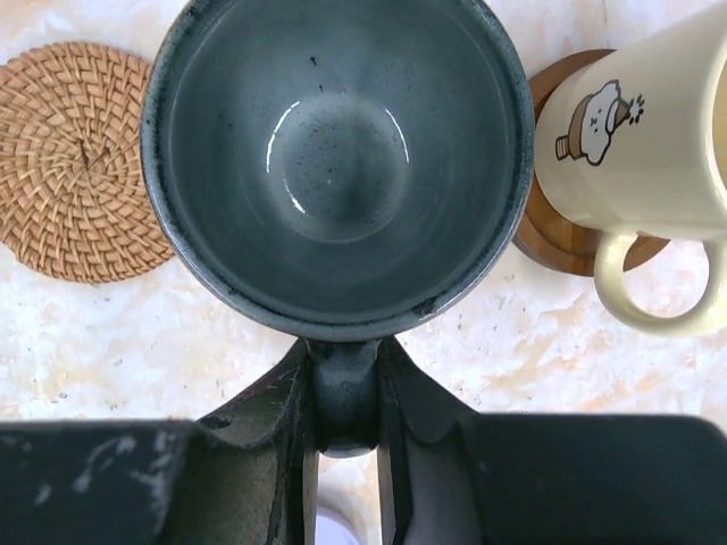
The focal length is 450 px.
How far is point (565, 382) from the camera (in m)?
0.240
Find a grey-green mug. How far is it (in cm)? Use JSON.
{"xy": [337, 159], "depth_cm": 12.5}
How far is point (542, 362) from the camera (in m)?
0.237
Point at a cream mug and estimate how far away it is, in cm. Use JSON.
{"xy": [648, 159], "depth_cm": 14.2}
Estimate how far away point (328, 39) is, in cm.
11.2
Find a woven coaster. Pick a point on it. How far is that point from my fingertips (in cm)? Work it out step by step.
Where the fingertips would meet: pixel (352, 336), depth ≈ 14.9 cm
Woven coaster: pixel (74, 165), depth ≈ 18.6 cm
Ahead = object depth - fingertip depth = 18.6 - 14.9 = 3.7 cm
Right of the fingertips ≈ -11.8 cm
Down from the fingertips ≈ -6.7 cm
Total distance = √(ahead² + right² + down²) = √(3.7² + (-11.8)² + (-6.7)²) = 14.1 cm
